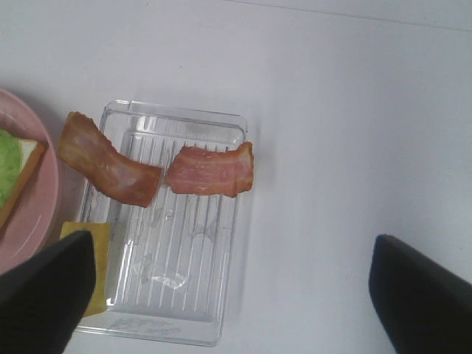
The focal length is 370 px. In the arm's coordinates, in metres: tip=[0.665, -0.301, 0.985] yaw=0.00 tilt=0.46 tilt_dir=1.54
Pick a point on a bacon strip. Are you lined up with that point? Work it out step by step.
Bacon strip: pixel (128, 181)
Going straight down, the gripper lands at: (226, 218)
Gap right in the picture ≈ -0.096 m
Gap up in the picture ≈ 0.036 m
Picture right, in the arm's axes = (cos(yaw), sin(yaw)) = (cos(0.00), sin(0.00)) = (1.000, 0.000)
Picture up, in the arm's axes = (-sin(yaw), cos(yaw)) = (0.000, 1.000)
Move = gap right · picture right + gap up · picture up = -0.096 · (1.000, 0.000) + 0.036 · (0.000, 1.000) = (-0.096, 0.036) m
Target = tip + move = (0.665, -0.301) + (-0.096, 0.036) = (0.569, -0.265) m
Distance to move = √((-0.096)² + 0.036²) = 0.103 m
Lined up (within 0.02 m)? 0.103 ≥ 0.02, so no
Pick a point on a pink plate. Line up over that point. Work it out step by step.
Pink plate: pixel (25, 231)
Going straight down, the gripper lands at: (226, 218)
Gap right in the picture ≈ -0.190 m
Gap up in the picture ≈ -0.013 m
Picture right, in the arm's axes = (cos(yaw), sin(yaw)) = (cos(0.00), sin(0.00)) = (1.000, 0.000)
Picture up, in the arm's axes = (-sin(yaw), cos(yaw)) = (0.000, 1.000)
Move = gap right · picture right + gap up · picture up = -0.190 · (1.000, 0.000) + (-0.013) · (0.000, 1.000) = (-0.190, -0.013) m
Target = tip + move = (0.665, -0.301) + (-0.190, -0.013) = (0.475, -0.314) m
Distance to move = √((-0.190)² + (-0.013)²) = 0.190 m
Lined up already (within 0.02 m)? 0.190 ≥ 0.02, so no
